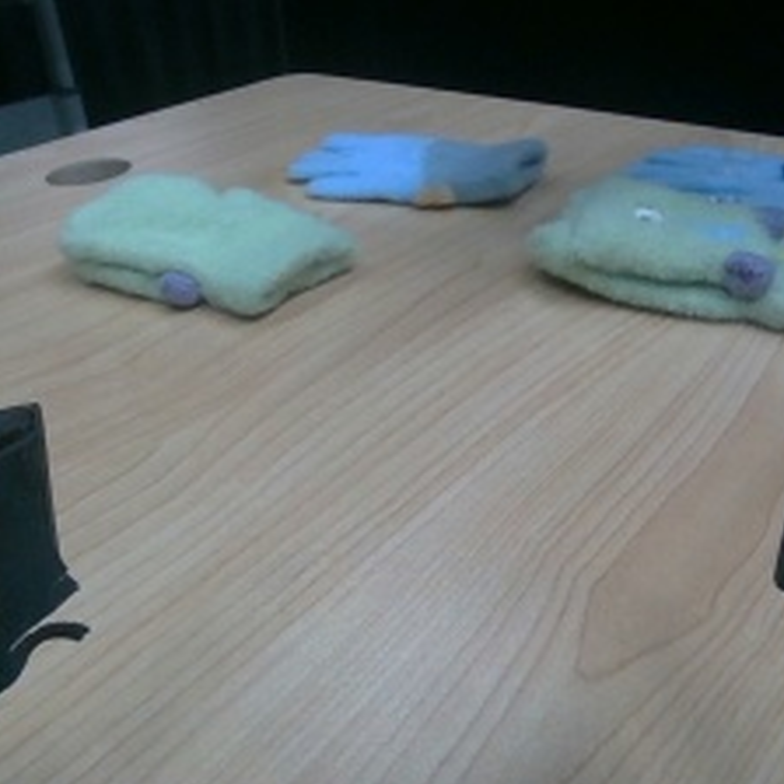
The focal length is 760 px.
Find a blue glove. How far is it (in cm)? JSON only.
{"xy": [425, 173], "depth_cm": 36.9}
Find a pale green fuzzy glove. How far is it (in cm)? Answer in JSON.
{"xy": [677, 253], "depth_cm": 25.6}
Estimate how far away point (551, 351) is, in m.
0.248
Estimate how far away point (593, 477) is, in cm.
19.7
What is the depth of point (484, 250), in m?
0.316
